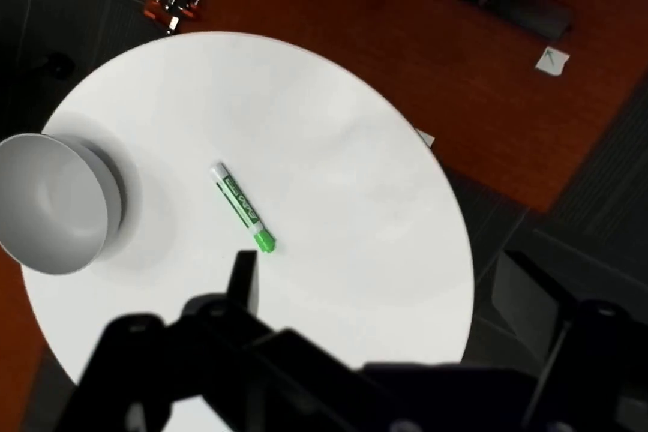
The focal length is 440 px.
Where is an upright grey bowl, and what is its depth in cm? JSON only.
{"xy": [46, 204], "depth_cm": 59.3}
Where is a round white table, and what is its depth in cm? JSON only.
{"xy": [337, 150], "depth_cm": 48.1}
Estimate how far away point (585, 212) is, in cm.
118.0
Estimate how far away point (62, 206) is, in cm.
59.1
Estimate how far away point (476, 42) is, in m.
1.127
